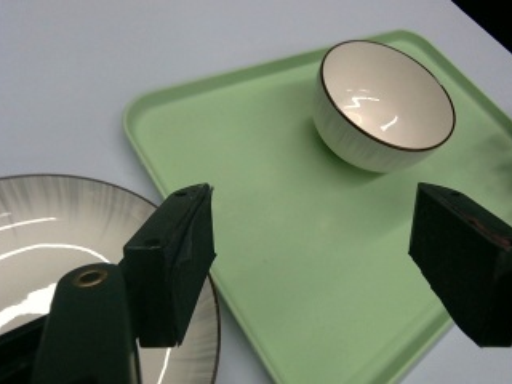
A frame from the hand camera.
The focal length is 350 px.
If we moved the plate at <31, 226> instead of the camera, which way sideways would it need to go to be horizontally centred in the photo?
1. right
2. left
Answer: 1
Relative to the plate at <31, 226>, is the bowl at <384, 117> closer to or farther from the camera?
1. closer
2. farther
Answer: 2
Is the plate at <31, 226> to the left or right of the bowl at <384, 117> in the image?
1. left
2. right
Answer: 1
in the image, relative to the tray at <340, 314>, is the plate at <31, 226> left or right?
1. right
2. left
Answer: 2
